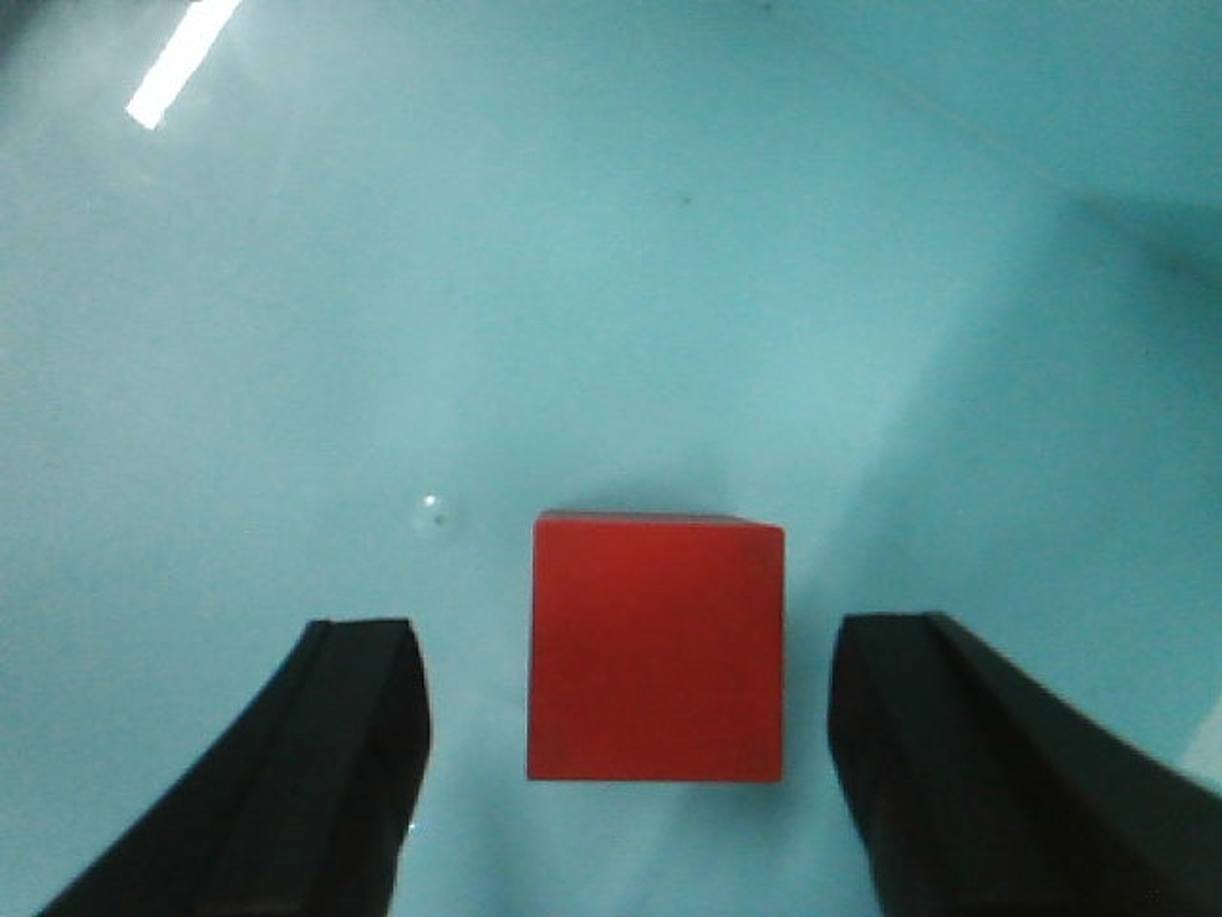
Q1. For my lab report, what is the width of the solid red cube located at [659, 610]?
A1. ~3.7 cm

